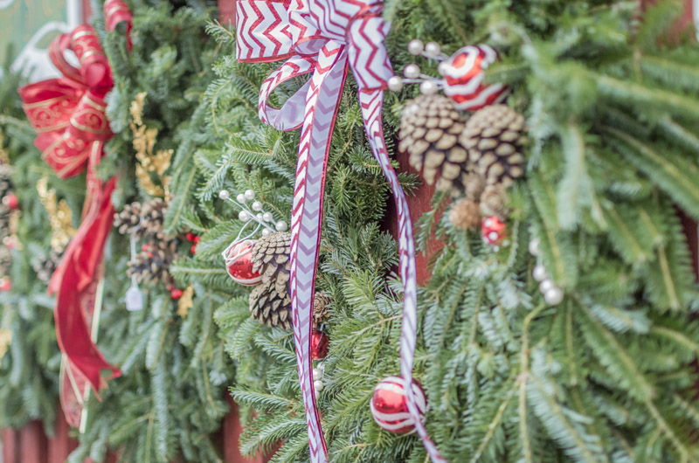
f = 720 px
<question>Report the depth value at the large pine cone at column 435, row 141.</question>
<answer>The depth is 519 mm.</answer>
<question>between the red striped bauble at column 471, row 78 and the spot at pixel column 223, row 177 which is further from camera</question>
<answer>The spot at pixel column 223, row 177, I'd say.</answer>
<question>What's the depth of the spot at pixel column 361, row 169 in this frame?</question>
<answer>The spot at pixel column 361, row 169 sits about 643 mm away.</answer>
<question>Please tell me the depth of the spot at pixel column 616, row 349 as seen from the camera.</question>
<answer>That's 474 mm.</answer>
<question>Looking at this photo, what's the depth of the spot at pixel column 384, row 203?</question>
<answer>I'd say 656 mm.</answer>
